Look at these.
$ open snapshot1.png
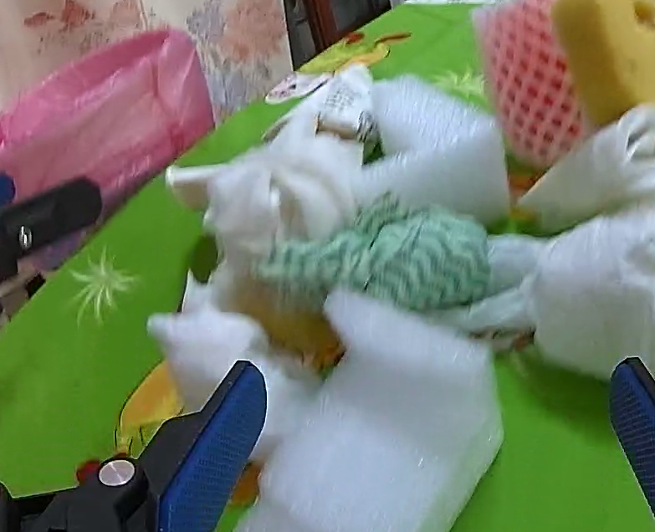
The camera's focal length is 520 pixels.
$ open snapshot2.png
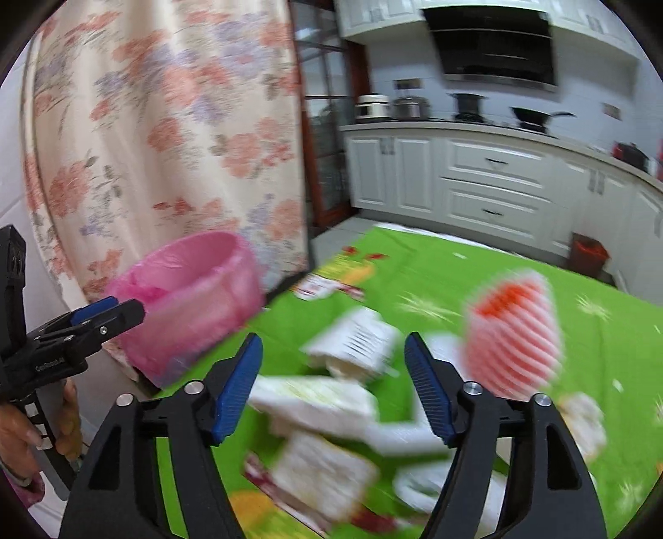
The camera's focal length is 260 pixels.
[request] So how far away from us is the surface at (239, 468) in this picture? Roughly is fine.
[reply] Approx. 158 millimetres
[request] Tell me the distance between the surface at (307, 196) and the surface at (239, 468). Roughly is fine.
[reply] Approx. 2015 millimetres
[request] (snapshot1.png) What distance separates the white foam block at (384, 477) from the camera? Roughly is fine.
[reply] Approx. 134 millimetres
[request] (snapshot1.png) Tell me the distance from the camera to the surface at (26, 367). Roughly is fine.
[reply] Approx. 277 millimetres
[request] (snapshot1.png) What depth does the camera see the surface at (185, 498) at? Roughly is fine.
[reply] Approx. 82 millimetres
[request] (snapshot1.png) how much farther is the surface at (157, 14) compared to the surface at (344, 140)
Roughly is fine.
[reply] Approx. 328 millimetres
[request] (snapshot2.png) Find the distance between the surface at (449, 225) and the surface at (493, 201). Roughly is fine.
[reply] Approx. 379 millimetres
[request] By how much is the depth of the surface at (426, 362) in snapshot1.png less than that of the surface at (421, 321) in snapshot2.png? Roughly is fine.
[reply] 136 millimetres
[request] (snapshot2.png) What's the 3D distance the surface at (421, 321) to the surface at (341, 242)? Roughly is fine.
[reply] Approx. 1603 millimetres
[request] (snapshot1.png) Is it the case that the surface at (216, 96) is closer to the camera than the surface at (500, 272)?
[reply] Nope
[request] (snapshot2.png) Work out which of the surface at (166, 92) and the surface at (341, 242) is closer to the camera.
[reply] The surface at (166, 92)
